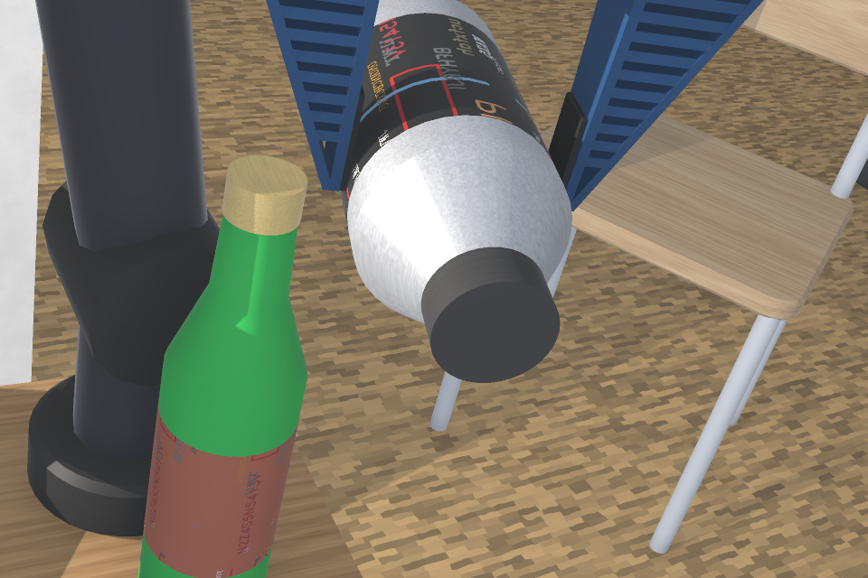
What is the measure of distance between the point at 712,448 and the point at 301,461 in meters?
1.019

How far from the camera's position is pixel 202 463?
0.465 metres

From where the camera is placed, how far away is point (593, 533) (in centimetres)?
165.7

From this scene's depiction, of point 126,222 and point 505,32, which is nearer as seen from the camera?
point 126,222

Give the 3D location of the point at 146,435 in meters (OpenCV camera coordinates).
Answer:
(-0.140, 0.072, 0.551)

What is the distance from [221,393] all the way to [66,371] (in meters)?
1.326

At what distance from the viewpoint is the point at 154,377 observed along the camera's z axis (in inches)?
20.22

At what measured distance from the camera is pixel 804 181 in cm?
172.0

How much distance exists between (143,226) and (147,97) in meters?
0.061

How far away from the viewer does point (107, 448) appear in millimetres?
553

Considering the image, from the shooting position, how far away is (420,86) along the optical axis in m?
0.289

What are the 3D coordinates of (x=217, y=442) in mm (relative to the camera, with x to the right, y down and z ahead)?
(-88, 62, 458)

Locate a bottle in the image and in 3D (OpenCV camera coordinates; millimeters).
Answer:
(231,391), at (-80, 41, 447)

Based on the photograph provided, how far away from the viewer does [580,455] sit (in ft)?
5.885

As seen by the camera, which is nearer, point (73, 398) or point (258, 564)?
point (258, 564)

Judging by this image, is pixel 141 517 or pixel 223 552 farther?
pixel 141 517

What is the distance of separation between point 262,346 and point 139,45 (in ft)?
0.407

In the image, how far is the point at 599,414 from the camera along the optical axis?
189.3 centimetres
